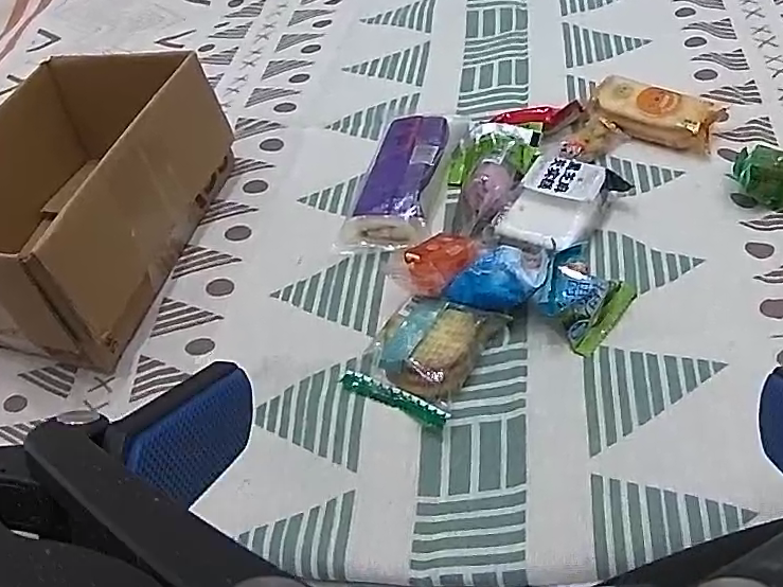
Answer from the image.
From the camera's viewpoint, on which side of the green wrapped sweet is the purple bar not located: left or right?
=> Right
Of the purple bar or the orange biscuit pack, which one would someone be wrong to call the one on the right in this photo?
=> The purple bar
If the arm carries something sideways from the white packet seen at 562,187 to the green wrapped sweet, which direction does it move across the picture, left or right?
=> Right
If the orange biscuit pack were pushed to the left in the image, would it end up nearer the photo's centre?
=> Yes
